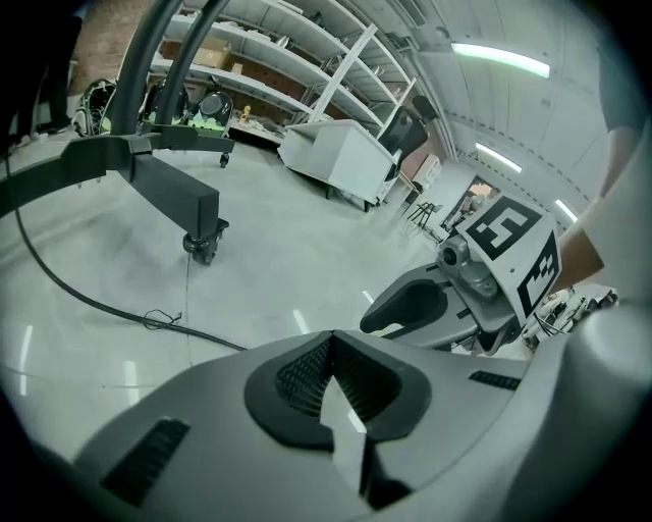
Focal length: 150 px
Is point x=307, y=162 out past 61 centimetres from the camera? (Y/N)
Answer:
Y.
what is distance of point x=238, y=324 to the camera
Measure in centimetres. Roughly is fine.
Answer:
About 16 centimetres.
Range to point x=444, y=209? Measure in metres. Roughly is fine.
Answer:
Close to 4.23 metres.
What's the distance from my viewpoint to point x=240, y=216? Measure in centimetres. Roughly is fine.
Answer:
That's 32 centimetres.
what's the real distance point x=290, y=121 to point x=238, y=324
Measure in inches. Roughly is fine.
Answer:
About 101 inches, straight-line.
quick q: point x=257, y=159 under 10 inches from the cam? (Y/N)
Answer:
N.
